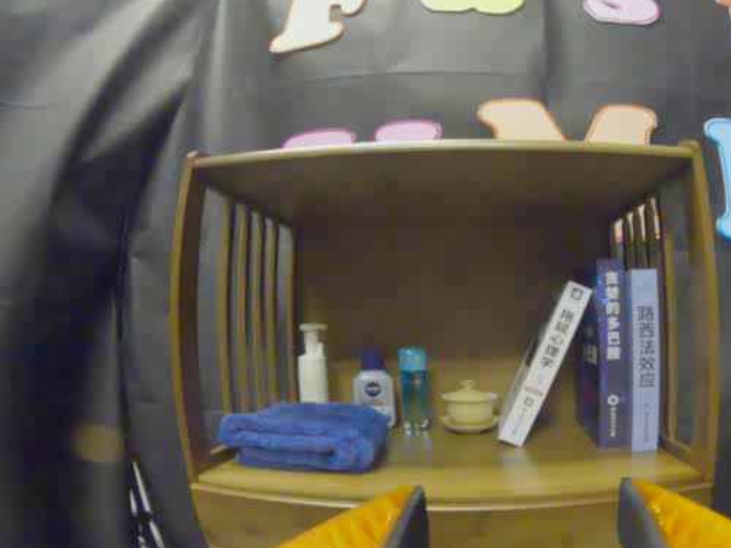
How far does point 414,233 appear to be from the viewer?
31.60 inches

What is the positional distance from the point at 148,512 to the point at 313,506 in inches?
28.36

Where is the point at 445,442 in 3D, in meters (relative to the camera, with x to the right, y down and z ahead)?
(0.097, 0.260, 0.607)

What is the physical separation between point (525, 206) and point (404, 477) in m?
0.448

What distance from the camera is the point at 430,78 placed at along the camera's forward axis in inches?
35.27

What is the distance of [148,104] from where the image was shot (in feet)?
3.015

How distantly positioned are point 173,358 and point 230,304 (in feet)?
0.449

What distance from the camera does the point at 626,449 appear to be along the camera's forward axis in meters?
0.471

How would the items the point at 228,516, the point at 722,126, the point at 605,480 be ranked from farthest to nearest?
1. the point at 722,126
2. the point at 228,516
3. the point at 605,480

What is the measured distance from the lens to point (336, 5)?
99.0 cm

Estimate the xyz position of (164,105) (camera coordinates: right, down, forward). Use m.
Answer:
(-0.480, -0.417, 0.939)

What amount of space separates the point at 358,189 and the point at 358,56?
535 mm

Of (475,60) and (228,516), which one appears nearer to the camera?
(228,516)

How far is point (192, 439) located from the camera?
47.4 centimetres

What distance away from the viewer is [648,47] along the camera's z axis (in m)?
0.818

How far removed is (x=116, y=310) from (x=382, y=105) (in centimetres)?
70.4

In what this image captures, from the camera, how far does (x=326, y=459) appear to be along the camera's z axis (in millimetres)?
493

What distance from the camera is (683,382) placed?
1.533ft

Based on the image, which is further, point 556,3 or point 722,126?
point 556,3

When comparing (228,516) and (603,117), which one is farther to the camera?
(603,117)

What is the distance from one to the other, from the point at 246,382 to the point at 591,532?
47.4cm

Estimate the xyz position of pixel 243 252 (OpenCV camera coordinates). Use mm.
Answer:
(-170, -35, 643)

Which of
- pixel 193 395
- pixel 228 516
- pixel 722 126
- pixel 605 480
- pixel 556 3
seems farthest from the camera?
pixel 556 3
